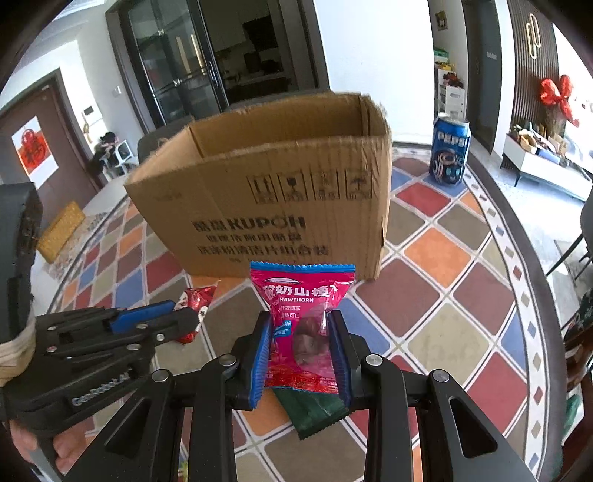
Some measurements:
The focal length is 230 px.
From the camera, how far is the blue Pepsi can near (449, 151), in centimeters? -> 26.1
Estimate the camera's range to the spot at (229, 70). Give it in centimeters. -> 253.1
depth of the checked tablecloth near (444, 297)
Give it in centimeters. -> 19.5
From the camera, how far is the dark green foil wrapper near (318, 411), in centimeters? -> 14.5
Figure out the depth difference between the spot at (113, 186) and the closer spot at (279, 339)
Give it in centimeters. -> 61.6
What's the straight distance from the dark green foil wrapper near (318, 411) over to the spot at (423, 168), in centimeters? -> 40.4
